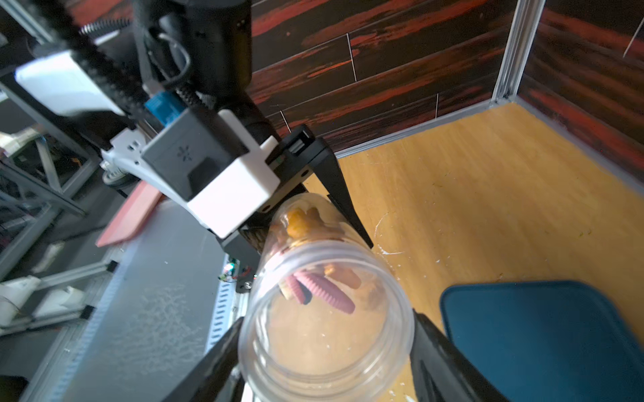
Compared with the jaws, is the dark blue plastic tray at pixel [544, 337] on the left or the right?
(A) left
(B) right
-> (B) right
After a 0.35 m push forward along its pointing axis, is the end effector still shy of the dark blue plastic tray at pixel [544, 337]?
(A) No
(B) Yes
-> (A) No
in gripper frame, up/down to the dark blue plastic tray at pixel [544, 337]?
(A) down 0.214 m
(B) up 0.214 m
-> (A) down 0.214 m
